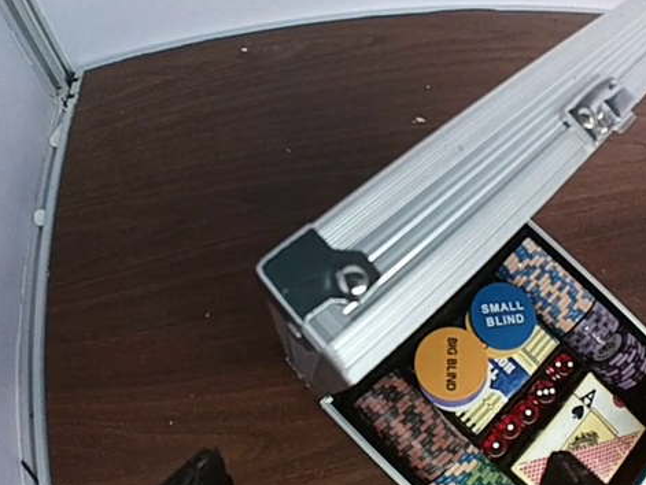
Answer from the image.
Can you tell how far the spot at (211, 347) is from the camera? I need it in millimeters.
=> 333 millimeters
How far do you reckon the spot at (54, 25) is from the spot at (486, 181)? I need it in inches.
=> 22.0 inches
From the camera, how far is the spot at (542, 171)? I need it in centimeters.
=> 10.4 centimeters
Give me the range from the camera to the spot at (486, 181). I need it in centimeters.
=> 10.2 centimeters
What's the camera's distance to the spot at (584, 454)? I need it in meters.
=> 0.254 meters
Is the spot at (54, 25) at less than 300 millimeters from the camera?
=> No
